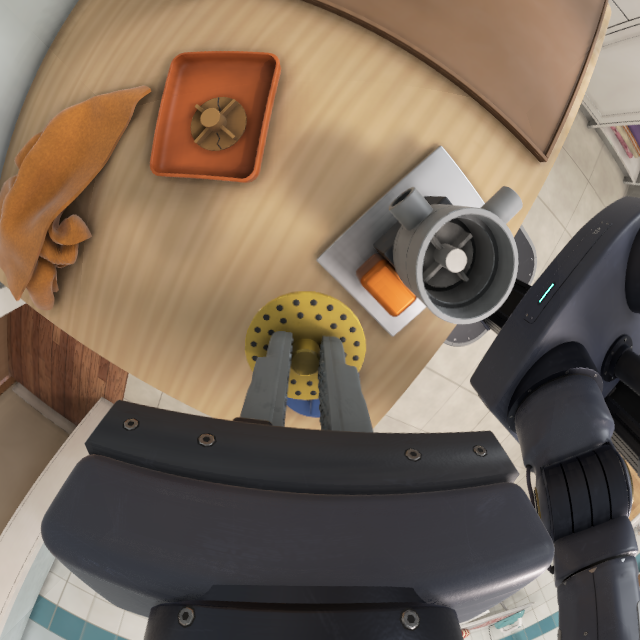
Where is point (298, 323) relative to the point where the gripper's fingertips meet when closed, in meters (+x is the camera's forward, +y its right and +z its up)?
(-0.006, -0.003, 0.014)

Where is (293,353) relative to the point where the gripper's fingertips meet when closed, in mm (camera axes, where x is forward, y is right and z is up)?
(-13, -5, 0)

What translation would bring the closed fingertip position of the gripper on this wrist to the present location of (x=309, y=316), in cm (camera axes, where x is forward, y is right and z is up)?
(-0.7, 0.2, 1.8)

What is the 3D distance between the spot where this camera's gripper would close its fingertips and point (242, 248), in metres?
0.15

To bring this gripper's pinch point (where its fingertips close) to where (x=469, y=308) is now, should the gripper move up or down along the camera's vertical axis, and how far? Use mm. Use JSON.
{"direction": "up", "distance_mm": 24}

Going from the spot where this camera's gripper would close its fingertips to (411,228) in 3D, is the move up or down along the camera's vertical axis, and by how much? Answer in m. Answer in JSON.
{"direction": "up", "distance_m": 0.076}

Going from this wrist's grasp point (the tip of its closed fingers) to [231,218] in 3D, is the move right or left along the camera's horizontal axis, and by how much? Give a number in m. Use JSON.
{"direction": "left", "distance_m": 0.072}

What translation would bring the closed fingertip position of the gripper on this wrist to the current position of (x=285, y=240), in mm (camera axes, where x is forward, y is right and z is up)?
(106, -23, 88)

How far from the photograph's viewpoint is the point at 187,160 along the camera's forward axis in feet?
0.76

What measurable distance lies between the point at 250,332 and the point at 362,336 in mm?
59

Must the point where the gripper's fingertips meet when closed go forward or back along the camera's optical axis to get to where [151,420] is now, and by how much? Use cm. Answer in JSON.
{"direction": "back", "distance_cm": 9.6}

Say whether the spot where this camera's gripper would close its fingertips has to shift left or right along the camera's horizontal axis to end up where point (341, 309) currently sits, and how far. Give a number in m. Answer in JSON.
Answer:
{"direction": "right", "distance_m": 0.019}

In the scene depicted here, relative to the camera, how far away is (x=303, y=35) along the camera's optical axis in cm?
19.2

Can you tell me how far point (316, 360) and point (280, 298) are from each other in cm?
3.6

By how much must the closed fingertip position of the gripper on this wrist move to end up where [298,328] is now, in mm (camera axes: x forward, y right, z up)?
(-4, -3, 12)

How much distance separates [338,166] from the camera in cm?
24.4

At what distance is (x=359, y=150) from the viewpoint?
0.783ft

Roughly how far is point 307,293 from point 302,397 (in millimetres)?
64

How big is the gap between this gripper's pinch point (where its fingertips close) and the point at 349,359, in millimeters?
25

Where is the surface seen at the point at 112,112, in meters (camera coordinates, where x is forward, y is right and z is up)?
(0.198, -0.200, 0.200)
